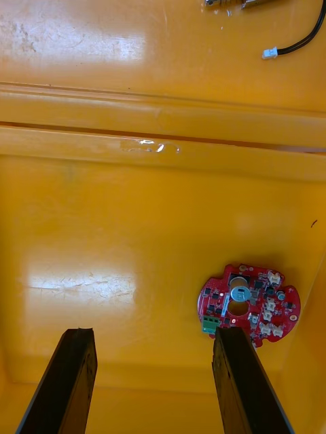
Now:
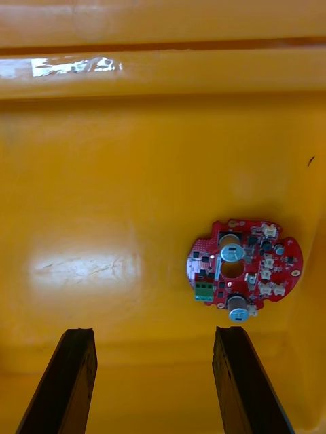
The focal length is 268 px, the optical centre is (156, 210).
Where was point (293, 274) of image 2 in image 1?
[291, 318]
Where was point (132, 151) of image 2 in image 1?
[167, 199]
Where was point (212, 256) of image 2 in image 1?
[221, 294]
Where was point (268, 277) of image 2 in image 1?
[269, 319]
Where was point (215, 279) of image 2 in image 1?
[222, 315]
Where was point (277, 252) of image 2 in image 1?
[279, 297]
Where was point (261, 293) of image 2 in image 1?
[261, 332]
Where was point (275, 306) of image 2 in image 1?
[272, 346]
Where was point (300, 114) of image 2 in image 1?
[308, 186]
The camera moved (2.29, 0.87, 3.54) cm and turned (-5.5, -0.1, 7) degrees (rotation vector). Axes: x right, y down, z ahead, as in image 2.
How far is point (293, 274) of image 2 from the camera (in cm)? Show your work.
Match in image 1: (291, 318)
Lens distortion: small
Without the rotation = (291, 318) rotated by (5.5, 0.1, -7) degrees = (298, 273)
Parallax in x = 298 - 293 = 5 px, too small to triangulate
Estimated depth ≈ 21.2 cm
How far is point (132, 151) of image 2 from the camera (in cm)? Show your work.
Match in image 1: (167, 199)
Lens distortion: small
Without the rotation = (167, 199) rotated by (5.5, 0.1, -7) degrees = (165, 172)
Parallax in x = 165 - 132 = 33 px
Pixels from centre = 165 - 156 = 9 px
Depth = (focal length * move right - pixels from centre * move ahead) / parallax = (268 * 2.29 - 9 * 3.54) / 33 = (613.72 - 31.86) / 33 = 581.86 / 33 = 17.6 cm
